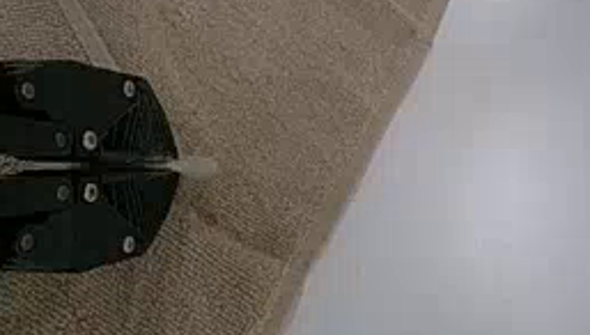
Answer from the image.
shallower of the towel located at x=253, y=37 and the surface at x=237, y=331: the surface at x=237, y=331
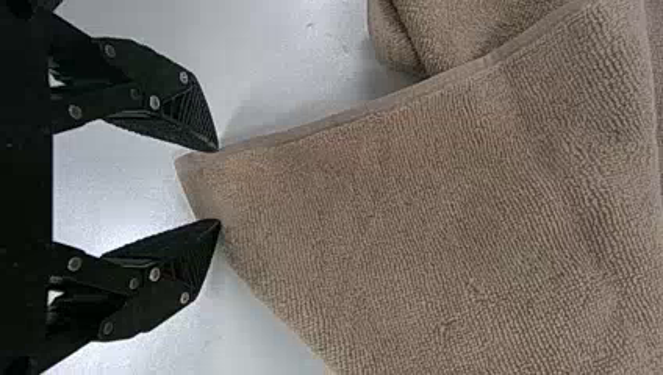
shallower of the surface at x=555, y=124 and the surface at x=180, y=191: the surface at x=555, y=124
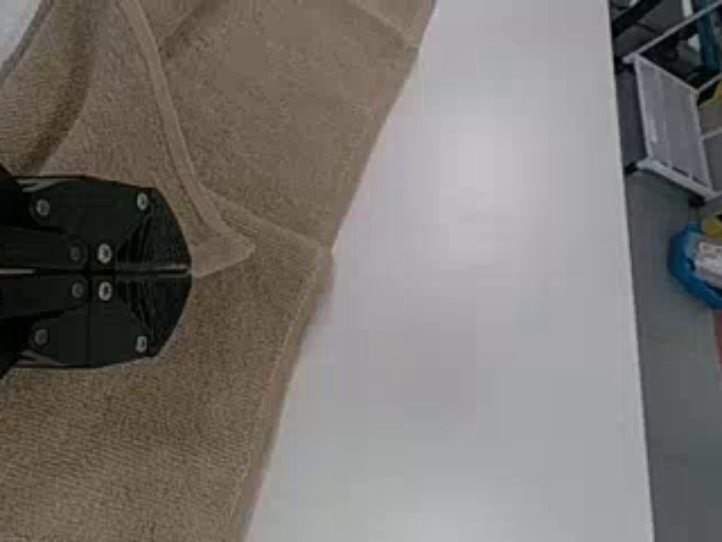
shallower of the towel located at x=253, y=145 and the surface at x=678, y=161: the towel located at x=253, y=145
